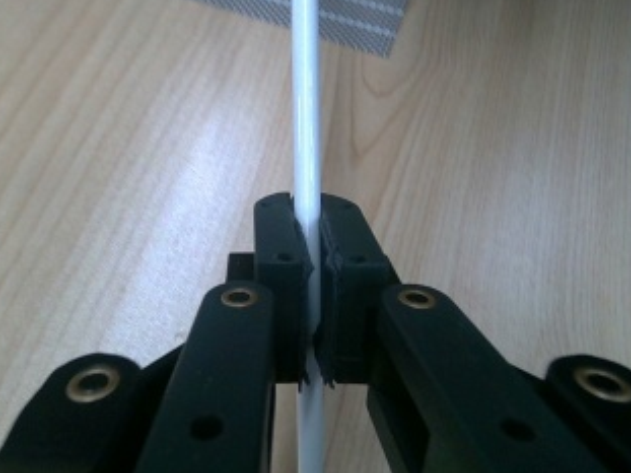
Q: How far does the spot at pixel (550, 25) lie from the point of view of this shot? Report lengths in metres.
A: 0.189 m from the camera.
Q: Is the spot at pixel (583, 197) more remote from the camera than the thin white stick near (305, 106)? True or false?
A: true
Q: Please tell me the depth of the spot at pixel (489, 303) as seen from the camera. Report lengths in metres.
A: Approximately 0.143 m.
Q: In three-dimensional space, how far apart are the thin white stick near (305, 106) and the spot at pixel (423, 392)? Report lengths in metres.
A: About 0.062 m apart.
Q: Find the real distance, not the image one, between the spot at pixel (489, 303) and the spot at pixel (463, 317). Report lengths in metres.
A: ~0.075 m
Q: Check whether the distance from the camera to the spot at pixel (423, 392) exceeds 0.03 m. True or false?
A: true
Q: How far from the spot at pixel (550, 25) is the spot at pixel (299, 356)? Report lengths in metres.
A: 0.180 m or so.
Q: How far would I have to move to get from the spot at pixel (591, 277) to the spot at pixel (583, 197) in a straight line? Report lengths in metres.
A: Straight line: 0.029 m.
